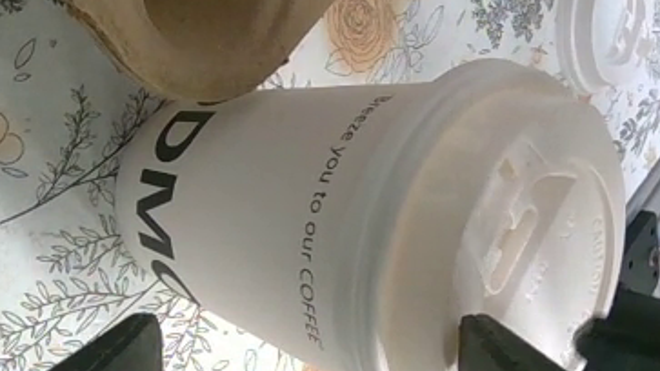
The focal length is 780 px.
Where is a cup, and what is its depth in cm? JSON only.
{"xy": [355, 213], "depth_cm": 15.4}
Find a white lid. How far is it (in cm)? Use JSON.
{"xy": [606, 2], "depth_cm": 43.2}
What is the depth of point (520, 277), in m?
0.17
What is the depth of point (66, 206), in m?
0.22
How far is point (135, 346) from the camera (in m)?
0.13
